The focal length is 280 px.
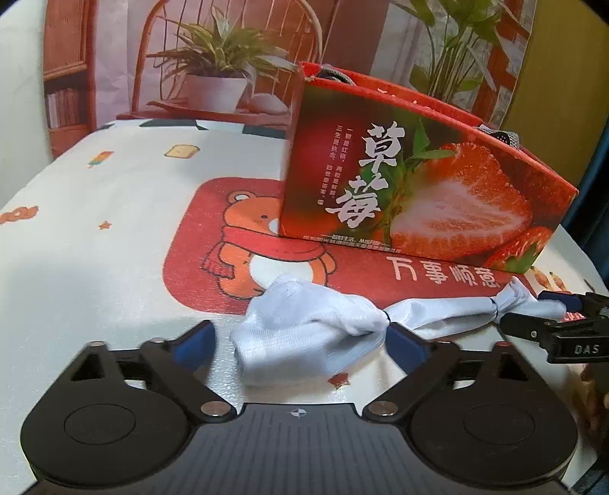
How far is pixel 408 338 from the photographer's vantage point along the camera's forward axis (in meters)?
0.114

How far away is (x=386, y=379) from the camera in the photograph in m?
0.156

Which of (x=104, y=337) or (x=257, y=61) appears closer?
(x=104, y=337)

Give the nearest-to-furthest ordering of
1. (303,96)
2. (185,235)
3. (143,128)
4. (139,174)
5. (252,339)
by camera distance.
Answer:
(252,339) → (303,96) → (185,235) → (139,174) → (143,128)

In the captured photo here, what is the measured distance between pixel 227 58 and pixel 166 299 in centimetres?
55.0

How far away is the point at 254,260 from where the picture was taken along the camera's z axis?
8.36 inches

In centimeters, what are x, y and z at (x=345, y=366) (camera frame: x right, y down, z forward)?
(2.4, 5.7, 14.0)

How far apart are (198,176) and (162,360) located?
25.2 centimetres

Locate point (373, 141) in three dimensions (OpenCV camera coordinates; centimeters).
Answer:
(5.1, -7.9, 17.8)

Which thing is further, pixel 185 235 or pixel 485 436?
pixel 185 235

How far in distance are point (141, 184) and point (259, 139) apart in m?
0.201

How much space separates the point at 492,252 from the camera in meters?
0.245

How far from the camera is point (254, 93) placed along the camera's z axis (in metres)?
0.545

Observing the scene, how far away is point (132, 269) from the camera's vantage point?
181mm

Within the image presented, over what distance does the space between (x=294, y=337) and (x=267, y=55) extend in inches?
23.05

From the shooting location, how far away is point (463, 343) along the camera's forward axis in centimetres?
17.5

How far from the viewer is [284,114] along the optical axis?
583 mm

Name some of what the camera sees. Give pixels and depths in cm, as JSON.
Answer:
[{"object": "red strawberry box", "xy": [418, 179], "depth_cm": 19.5}, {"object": "plant", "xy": [217, 57], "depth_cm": 47.8}]
